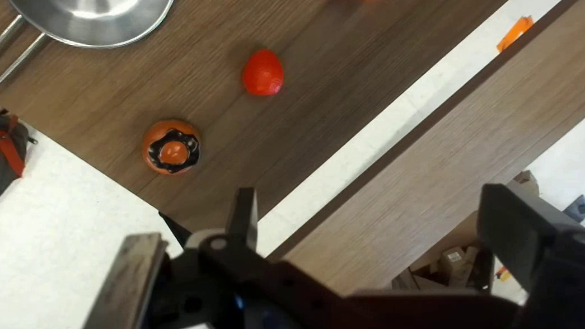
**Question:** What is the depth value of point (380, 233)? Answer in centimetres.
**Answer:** about 47 cm

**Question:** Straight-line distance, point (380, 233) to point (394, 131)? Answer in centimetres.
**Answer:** about 100 cm

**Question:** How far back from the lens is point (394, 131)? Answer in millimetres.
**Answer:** about 1419 mm

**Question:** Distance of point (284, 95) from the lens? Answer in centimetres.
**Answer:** about 46 cm

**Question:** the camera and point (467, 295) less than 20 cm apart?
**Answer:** yep

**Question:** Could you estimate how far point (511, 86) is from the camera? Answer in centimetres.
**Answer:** about 42 cm

